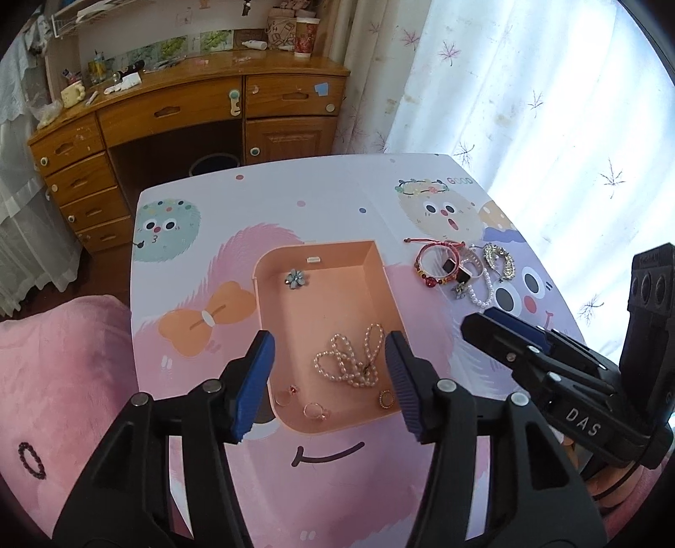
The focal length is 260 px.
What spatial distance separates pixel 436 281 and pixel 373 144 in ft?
1.85

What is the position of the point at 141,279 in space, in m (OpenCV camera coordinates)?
(-0.231, 0.018, 0.254)

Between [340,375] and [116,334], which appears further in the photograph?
[116,334]

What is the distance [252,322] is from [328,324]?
7.9 cm

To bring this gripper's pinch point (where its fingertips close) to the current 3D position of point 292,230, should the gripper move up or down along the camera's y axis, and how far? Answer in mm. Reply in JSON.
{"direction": "up", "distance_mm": 80}

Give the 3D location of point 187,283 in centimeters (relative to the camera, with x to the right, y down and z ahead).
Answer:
(-16.5, 2.2, 26.5)

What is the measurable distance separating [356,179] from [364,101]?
45.8 centimetres

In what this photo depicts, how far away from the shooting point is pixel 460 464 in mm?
43

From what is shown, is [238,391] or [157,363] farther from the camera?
[157,363]

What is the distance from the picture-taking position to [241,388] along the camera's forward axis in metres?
0.08

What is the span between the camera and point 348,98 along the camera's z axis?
2.530 feet

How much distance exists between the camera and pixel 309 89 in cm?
70.7

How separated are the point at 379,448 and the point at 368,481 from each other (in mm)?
37

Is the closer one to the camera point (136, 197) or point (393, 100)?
point (393, 100)

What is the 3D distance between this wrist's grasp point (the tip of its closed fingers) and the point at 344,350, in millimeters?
137

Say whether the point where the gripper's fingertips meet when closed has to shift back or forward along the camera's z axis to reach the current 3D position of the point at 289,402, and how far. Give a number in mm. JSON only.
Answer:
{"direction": "forward", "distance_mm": 81}

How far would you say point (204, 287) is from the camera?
267 millimetres

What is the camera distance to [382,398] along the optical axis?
229 mm

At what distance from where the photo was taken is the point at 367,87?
65.5cm

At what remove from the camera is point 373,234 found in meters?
0.35

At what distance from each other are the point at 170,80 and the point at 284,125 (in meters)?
0.43

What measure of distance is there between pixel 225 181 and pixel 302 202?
0.13 meters

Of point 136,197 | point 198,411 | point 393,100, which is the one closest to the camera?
point 198,411

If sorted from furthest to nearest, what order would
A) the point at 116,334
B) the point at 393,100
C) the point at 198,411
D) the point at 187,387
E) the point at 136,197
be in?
the point at 136,197 → the point at 393,100 → the point at 116,334 → the point at 187,387 → the point at 198,411

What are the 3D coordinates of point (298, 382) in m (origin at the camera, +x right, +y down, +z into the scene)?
(-0.032, 0.113, 0.227)

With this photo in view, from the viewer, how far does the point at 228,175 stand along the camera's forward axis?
379 mm

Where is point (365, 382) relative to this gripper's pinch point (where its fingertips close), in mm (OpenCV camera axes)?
(34, 82, 107)
